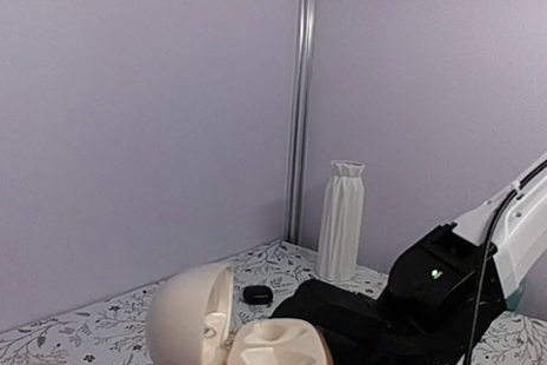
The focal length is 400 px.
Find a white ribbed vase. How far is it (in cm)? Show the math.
Location: (339, 227)
Edges: (322, 219), (360, 223)
Size in pixels = √((360 - 322)² + (223 - 219)²) = 38 px
Actual size ≈ 7.5 cm
Distance from the camera = focal length · actual size / size in pixels = 400 · 7.5 / 38 = 78.9 cm
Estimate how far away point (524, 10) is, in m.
0.624
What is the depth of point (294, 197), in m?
1.041
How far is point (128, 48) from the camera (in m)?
0.605
